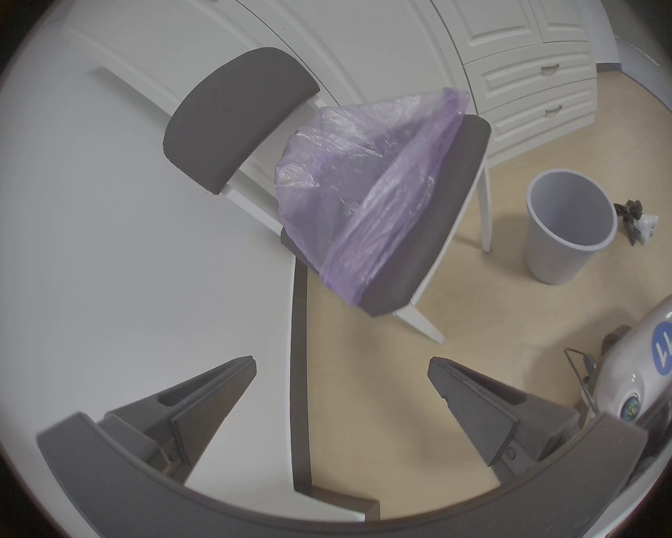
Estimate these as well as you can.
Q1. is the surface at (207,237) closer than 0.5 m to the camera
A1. No

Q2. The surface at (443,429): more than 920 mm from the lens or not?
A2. No

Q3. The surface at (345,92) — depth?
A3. About 42.1 cm

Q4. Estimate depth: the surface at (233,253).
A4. About 71.5 cm

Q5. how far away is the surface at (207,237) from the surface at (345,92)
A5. About 67.3 cm

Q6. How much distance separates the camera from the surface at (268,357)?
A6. About 65.8 cm

